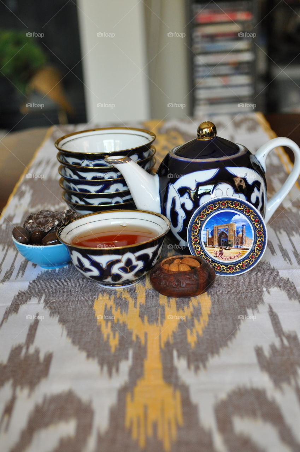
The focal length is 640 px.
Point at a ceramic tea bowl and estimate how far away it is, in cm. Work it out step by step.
Pixel: (116, 256)
Edge pixels: (69, 251), (162, 243)
Size in the image = √((162 − 69)² + (251 − 243)²) = 93 px
Physical size ≈ 9.3 cm
Depth = focal length × physical size ÷ size in the image = 640 × 9.3 ÷ 93 = 64.0 cm
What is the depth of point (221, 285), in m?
0.65
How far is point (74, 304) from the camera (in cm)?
63.7
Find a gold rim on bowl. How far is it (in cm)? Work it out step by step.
Pixel: (117, 210)
Edge pixels: (56, 234), (170, 222)
Size in the image = √((170 − 56)² + (234 − 222)²) = 115 px
Physical size ≈ 11.9 cm
Depth = focal length × physical size ÷ size in the image = 640 × 11.9 ÷ 115 = 66.2 cm
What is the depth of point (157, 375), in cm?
54.1
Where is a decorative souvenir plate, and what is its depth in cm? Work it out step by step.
Pixel: (228, 235)
Edge pixels: (193, 213), (261, 257)
Size in the image = √((261 − 193)² + (257 − 213)²) = 81 px
Physical size ≈ 8.4 cm
Depth = focal length × physical size ÷ size in the image = 640 × 8.4 ÷ 81 = 66.4 cm
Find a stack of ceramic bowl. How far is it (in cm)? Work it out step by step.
Pixel: (98, 173)
Edge pixels: (62, 196), (147, 130)
Size in the image = √((147 − 62)² + (196 − 130)²) = 108 px
Physical size ≈ 12.8 cm
Depth = focal length × physical size ÷ size in the image = 640 × 12.8 ÷ 108 = 75.9 cm
